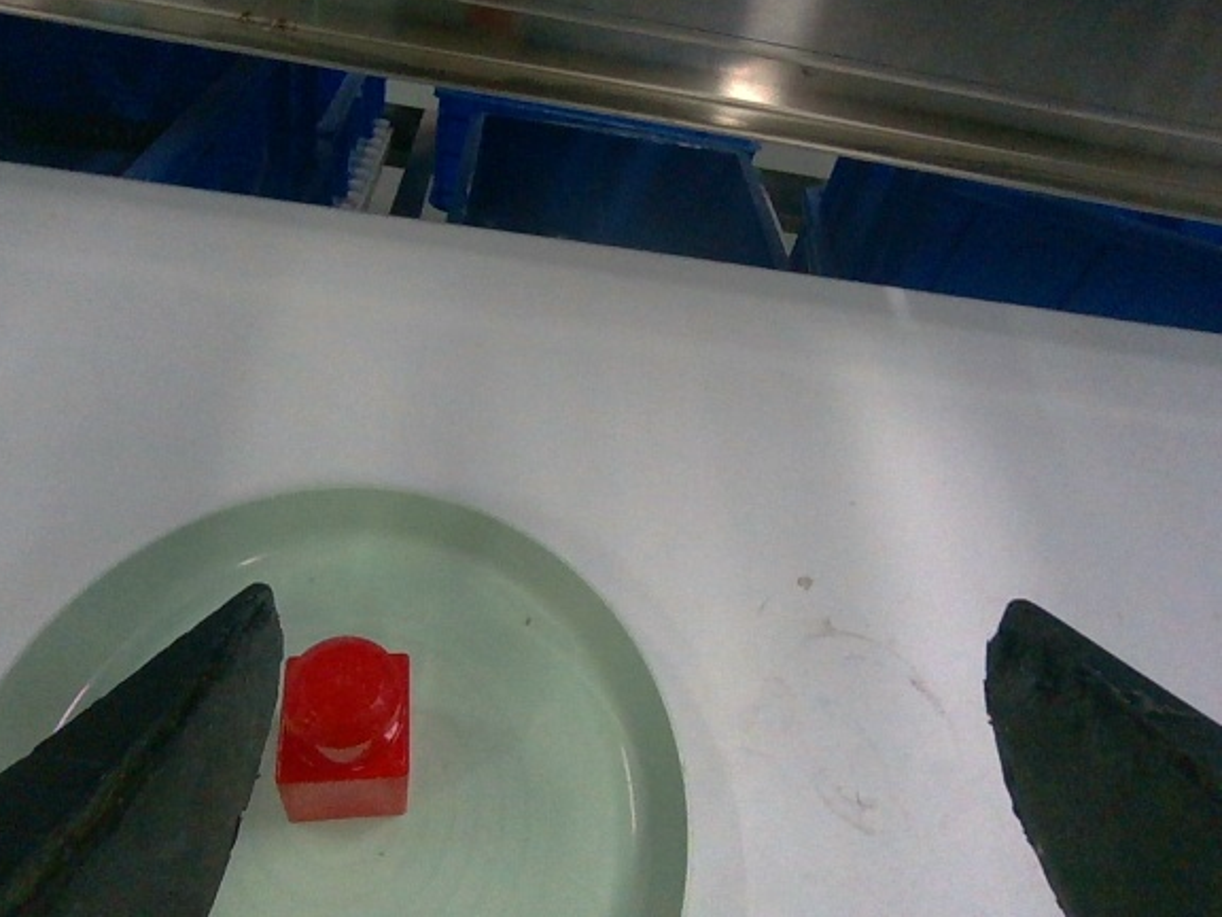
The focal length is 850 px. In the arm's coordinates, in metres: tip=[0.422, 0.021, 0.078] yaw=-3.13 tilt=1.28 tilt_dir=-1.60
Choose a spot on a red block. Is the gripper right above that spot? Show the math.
Red block: pixel (342, 729)
Going straight down, the gripper lands: below the image
Offset right in the image ≈ -0.044 m
Offset up in the image ≈ 0.028 m
Image right, in the arm's axes = (cos(yaw), sin(yaw)) = (cos(-3.13), sin(-3.13)) = (-1.000, -0.012)
Image up, in the arm's axes = (-sin(yaw), cos(yaw)) = (0.012, -1.000)
Move = offset right × image right + offset up × image up = -0.044 × (-1.000, -0.012) + 0.028 × (0.012, -1.000) = (0.044, -0.027) m
Target = tip + move = (0.422, 0.021) + (0.044, -0.027) = (0.466, -0.006) m
Distance to move = √(0.044² + (-0.027)²) = 0.052 m
Lined up (within 0.02 m)? 0.052 ≥ 0.02, so no
